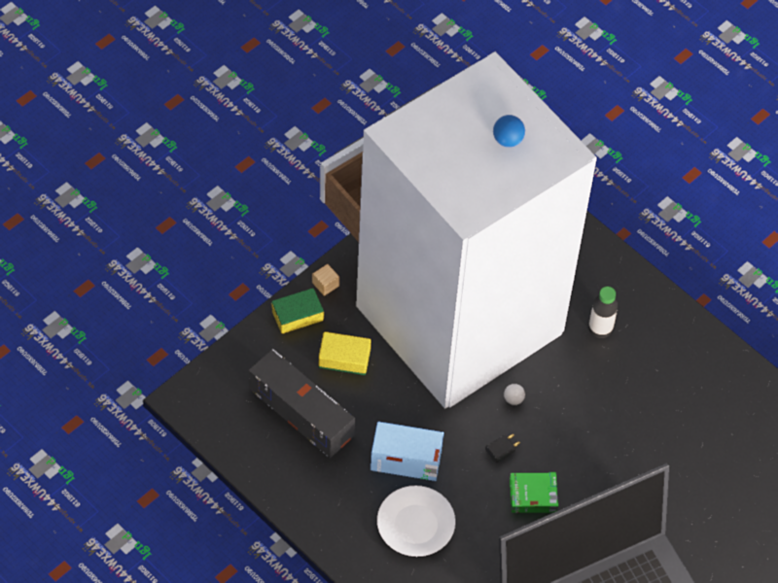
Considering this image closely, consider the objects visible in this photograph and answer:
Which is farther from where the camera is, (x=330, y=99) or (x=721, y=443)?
(x=330, y=99)

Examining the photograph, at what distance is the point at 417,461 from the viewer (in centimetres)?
444.5

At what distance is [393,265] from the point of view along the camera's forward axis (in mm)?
4414

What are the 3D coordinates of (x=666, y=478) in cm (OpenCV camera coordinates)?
(50.0, 33.7, 431.7)

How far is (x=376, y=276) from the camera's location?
4515 millimetres

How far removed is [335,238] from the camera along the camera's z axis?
219.94 inches

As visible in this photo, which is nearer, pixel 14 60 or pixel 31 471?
pixel 31 471

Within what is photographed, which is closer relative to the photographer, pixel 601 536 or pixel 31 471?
pixel 601 536

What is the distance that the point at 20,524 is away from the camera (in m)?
5.176

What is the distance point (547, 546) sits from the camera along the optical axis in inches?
168.77

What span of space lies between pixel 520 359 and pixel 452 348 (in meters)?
0.284

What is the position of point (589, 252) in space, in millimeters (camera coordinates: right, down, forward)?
(401, -79, 4780)

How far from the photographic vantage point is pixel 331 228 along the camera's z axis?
5.600 meters

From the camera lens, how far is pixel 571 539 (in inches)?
169.64

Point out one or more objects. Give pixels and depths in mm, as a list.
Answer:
- sponge (298, 310): 4643 mm

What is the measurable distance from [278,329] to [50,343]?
3.059 ft

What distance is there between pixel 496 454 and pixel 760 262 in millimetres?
1320

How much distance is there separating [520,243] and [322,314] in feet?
1.877
